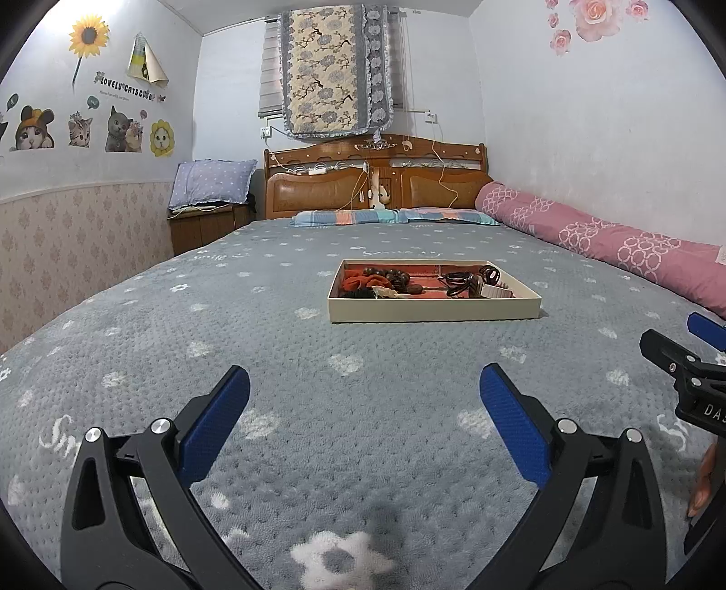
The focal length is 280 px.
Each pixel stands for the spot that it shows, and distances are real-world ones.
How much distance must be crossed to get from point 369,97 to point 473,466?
2293 millimetres

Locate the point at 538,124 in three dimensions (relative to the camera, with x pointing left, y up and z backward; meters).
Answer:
(-1.078, 1.010, -1.249)

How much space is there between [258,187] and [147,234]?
95.2 centimetres

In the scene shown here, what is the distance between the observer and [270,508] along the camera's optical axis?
12.8cm

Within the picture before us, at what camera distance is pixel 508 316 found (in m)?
0.385

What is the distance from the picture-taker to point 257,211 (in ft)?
6.722

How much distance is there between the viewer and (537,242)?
3.615ft

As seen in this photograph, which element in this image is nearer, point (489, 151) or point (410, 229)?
point (410, 229)

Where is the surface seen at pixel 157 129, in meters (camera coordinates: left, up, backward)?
(1.520, 1.181, -1.400)

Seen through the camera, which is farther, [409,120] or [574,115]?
[409,120]

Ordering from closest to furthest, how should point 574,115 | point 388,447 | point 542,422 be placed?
point 542,422 < point 388,447 < point 574,115

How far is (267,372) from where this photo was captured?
279mm

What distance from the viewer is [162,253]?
65.92 inches

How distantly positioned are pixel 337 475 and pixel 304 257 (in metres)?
0.718

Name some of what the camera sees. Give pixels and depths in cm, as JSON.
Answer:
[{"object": "bed", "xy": [318, 363], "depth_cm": 30.1}, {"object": "jewelry tray", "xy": [434, 309], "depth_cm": 38.4}]

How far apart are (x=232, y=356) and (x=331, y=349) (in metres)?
0.122

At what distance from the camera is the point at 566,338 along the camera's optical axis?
31.9cm

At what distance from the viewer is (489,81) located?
1662mm
